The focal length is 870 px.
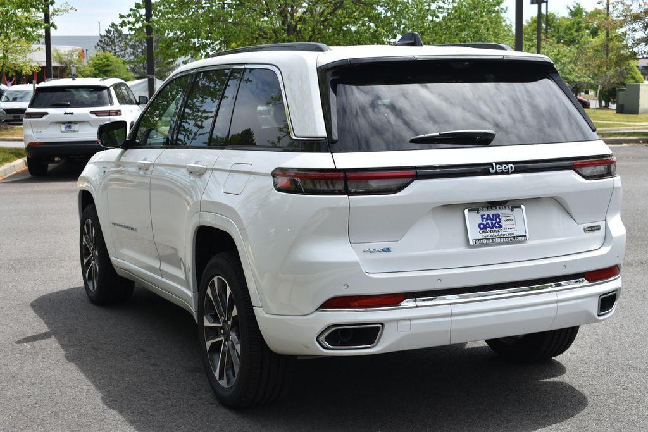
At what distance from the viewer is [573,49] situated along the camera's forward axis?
72438mm

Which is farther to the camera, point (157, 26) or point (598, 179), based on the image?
point (157, 26)

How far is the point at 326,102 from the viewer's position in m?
4.07

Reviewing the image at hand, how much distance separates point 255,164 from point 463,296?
1206 millimetres

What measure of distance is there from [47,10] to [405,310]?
26463 mm

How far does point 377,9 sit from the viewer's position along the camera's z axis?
27734mm

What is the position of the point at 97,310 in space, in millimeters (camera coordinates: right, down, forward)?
(-1814, 754, 6930)

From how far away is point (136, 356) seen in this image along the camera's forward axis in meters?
5.63

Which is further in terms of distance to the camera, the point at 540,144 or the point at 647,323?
the point at 647,323

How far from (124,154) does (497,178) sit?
3.10m

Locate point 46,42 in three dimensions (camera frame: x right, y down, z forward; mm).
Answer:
(-10656, -6658, 33281)

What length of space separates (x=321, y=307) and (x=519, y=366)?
6.23 ft

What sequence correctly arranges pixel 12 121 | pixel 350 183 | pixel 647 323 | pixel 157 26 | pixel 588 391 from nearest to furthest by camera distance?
pixel 350 183 → pixel 588 391 → pixel 647 323 → pixel 157 26 → pixel 12 121

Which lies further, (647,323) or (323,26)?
(323,26)

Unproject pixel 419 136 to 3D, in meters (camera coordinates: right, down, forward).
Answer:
(0.45, -0.37, 4.06)

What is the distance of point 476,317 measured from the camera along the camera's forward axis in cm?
402

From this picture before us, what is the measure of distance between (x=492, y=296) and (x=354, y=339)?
0.69m

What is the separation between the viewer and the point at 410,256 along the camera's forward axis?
156 inches

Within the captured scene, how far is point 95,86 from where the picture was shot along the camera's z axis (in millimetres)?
17609

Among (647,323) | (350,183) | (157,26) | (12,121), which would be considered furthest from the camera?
(12,121)

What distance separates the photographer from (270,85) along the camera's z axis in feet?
14.8

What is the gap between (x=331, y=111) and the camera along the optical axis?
404cm

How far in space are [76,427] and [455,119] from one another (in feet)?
8.02
